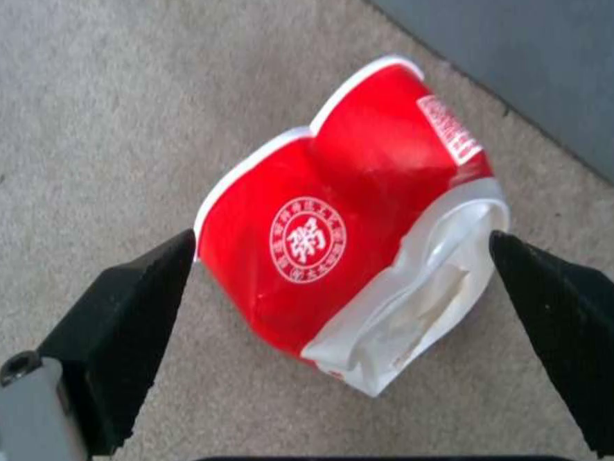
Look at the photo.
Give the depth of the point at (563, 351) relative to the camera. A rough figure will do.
Roughly 3 in
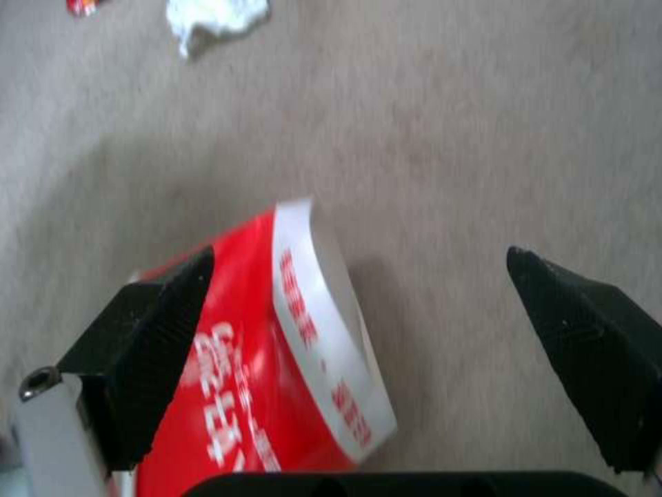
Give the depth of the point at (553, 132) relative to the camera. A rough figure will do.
Roughly 10 in
